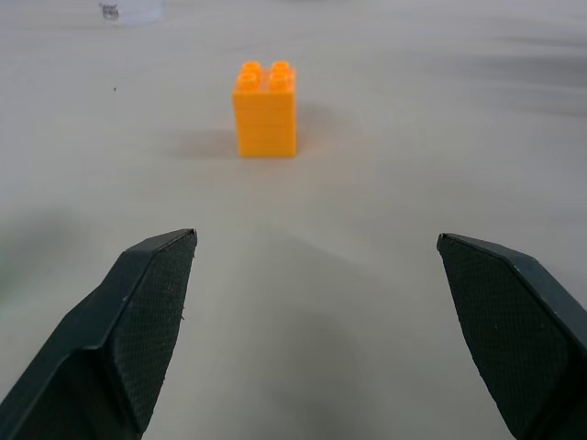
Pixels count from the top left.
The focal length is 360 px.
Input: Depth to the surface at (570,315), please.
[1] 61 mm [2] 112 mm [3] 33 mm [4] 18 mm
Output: 1
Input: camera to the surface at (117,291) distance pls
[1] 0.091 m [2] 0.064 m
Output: 2
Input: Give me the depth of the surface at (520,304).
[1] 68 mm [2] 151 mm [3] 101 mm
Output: 1
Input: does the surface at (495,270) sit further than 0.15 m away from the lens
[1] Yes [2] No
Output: 2
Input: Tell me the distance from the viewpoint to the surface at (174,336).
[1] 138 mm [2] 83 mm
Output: 2
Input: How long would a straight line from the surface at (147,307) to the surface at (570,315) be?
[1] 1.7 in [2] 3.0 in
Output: 2
